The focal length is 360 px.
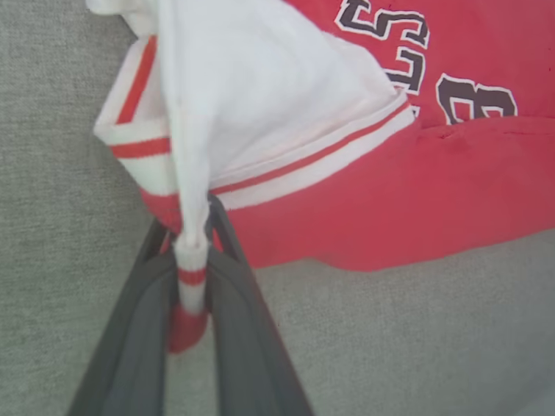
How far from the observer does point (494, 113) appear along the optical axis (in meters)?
0.261

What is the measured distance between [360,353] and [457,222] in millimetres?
96

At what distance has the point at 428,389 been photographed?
0.229m

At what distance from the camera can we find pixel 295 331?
0.590ft

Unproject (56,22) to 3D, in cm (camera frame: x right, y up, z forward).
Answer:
(-9.1, 7.7, 12.9)

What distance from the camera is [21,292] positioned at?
0.388ft

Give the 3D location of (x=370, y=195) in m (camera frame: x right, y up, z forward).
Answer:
(0.045, 0.007, 0.193)

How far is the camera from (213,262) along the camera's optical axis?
7.8 cm

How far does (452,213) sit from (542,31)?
0.631 ft

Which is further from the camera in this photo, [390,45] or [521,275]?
[521,275]

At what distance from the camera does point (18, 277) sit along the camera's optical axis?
0.387ft

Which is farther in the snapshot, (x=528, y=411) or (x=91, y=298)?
(x=528, y=411)

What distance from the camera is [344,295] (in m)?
0.195

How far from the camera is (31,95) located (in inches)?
4.82

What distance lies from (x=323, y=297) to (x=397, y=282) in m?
0.049

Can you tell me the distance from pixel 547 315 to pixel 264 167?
0.271 meters

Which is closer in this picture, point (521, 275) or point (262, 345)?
point (262, 345)
